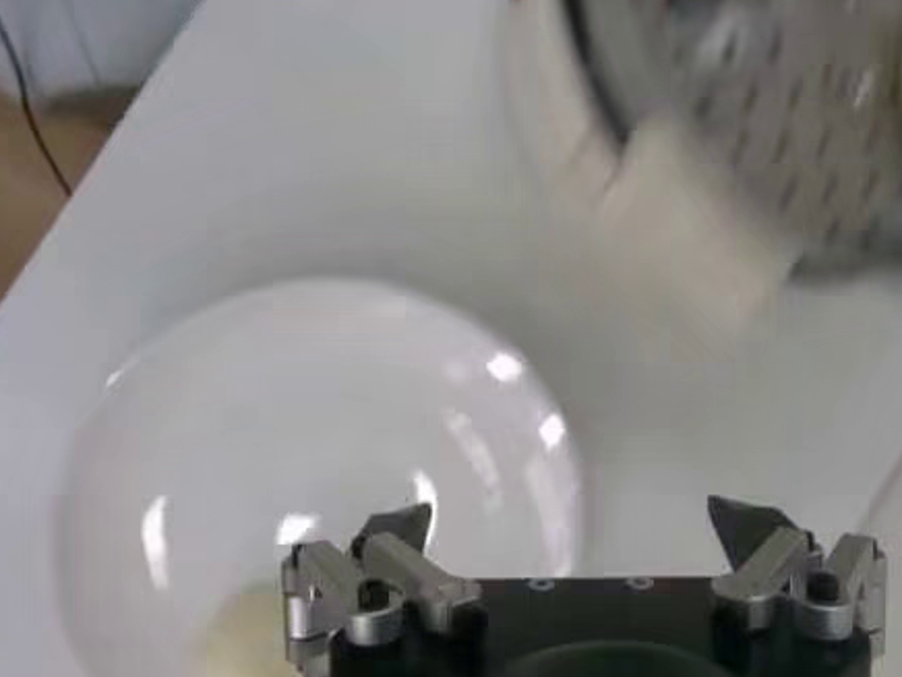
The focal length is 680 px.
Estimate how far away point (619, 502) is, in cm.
49.1
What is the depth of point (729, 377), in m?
0.503
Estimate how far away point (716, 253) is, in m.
0.272
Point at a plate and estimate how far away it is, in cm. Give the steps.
Pixel: (323, 404)
Edges: (57, 575), (536, 380)
Span in the image = √((536 - 57)² + (575 - 380)²) = 517 px
Physical span ≈ 29.7 cm
Depth = focal length × physical span / span in the image = 680 × 29.7 / 517 = 39.1 cm
